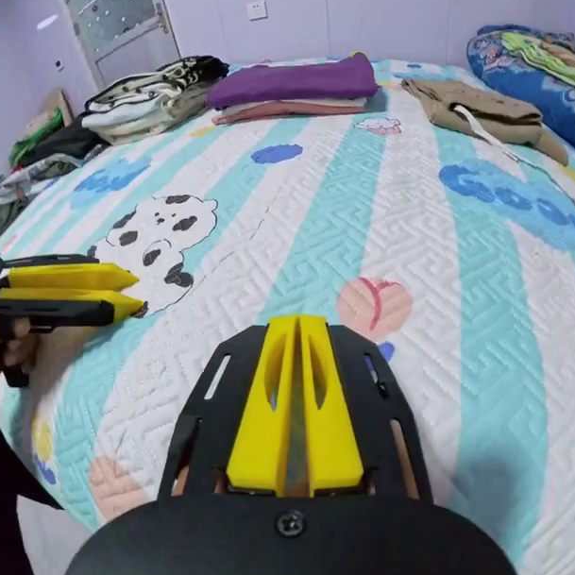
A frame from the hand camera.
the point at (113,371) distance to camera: 17 centimeters
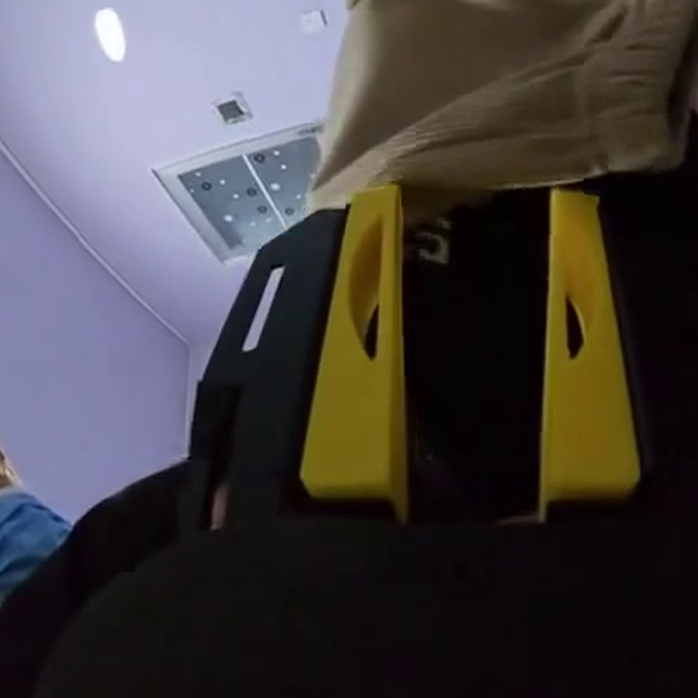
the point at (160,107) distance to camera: 228 centimeters
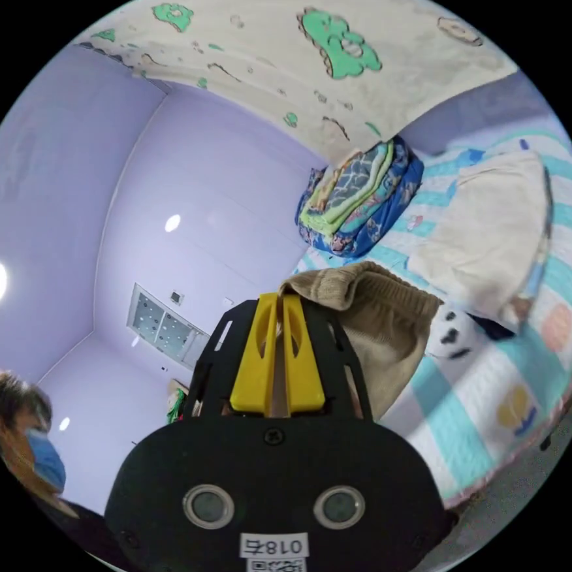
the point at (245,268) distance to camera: 177 centimeters
